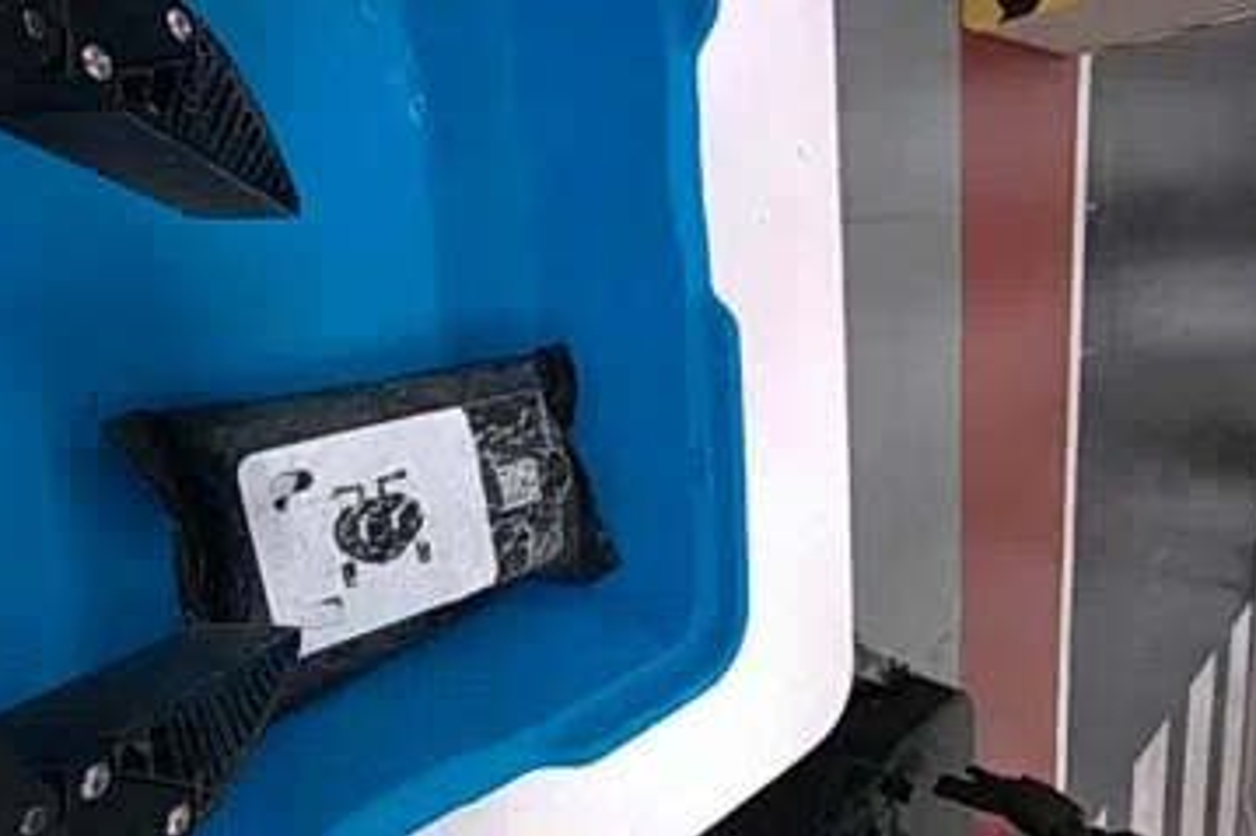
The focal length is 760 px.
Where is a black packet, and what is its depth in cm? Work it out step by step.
Position in the image: (365, 498)
Edges: (181, 568), (587, 476)
Size in the image = √((587 - 181)² + (568 - 476)²) = 416 px
Actual size ≈ 12.4 cm
Distance from the camera = focal length · actual size / size in the image = 760 · 12.4 / 416 = 22.7 cm
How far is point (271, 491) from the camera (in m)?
0.19
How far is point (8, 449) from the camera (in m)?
0.18
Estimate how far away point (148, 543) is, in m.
0.21
